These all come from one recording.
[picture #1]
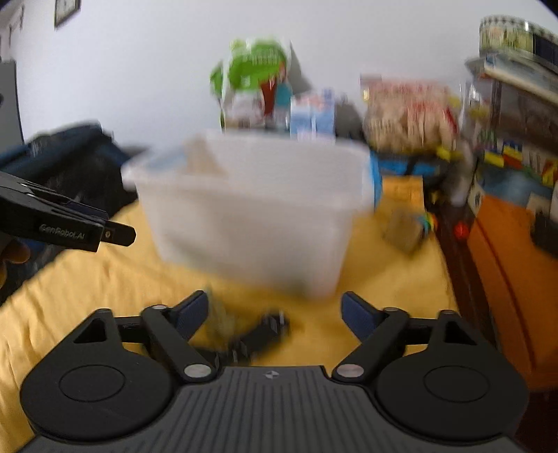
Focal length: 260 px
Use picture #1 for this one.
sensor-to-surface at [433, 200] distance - 0.50 metres
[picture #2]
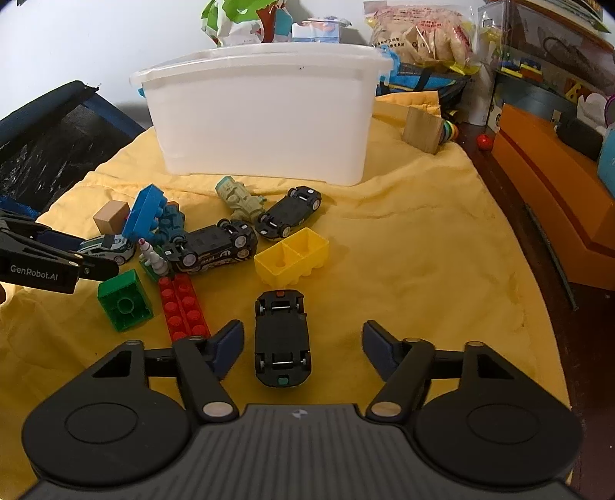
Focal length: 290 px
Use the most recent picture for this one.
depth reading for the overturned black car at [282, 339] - 0.16 metres
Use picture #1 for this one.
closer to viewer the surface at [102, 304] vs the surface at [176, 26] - the surface at [102, 304]
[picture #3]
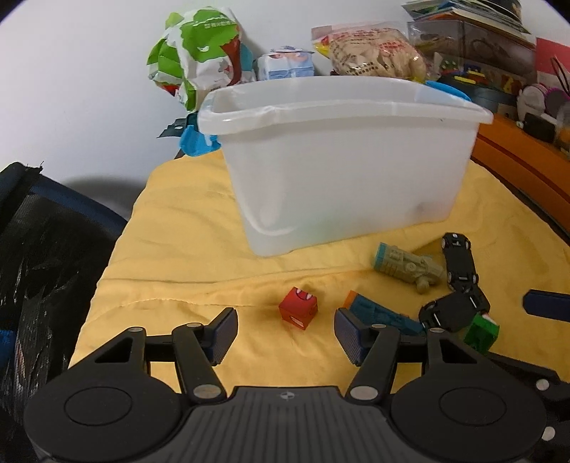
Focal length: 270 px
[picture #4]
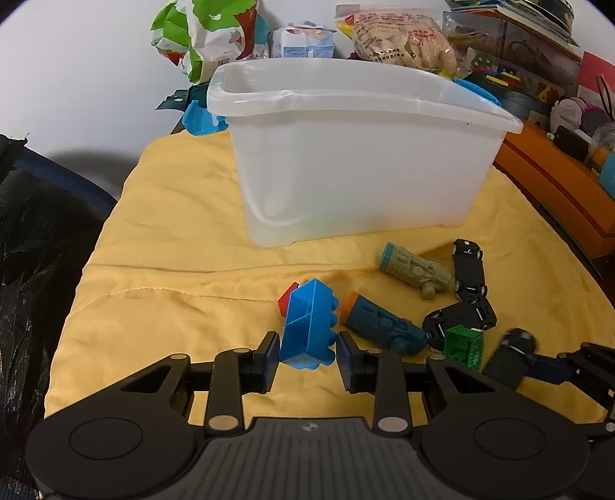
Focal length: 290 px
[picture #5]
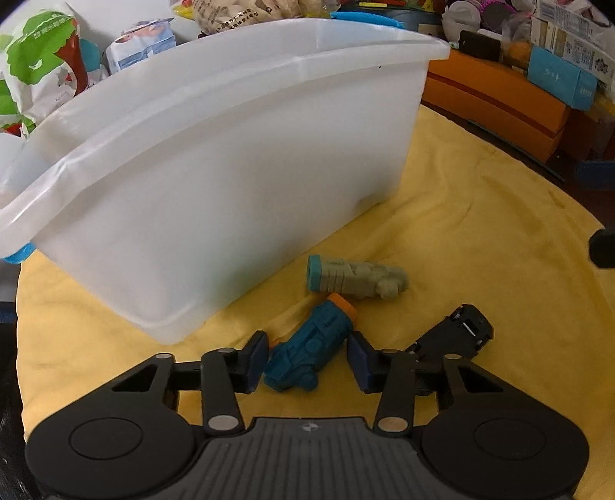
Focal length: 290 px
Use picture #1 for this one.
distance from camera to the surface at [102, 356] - 0.05 metres
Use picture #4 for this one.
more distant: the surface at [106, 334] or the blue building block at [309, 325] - the surface at [106, 334]
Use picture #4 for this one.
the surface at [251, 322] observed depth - 0.20 metres
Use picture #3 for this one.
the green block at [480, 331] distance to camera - 0.13 metres
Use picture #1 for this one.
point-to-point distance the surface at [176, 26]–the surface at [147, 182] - 0.79 metres
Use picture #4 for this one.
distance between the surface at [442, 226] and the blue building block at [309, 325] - 0.22 metres
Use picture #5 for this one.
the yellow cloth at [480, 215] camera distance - 0.21 metres
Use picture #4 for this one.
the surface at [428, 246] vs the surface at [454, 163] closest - the surface at [454, 163]
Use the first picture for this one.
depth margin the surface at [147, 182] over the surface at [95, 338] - 0.18 metres
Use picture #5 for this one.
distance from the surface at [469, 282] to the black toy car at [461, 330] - 0.05 metres
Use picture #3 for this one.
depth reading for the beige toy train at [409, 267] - 0.21 metres
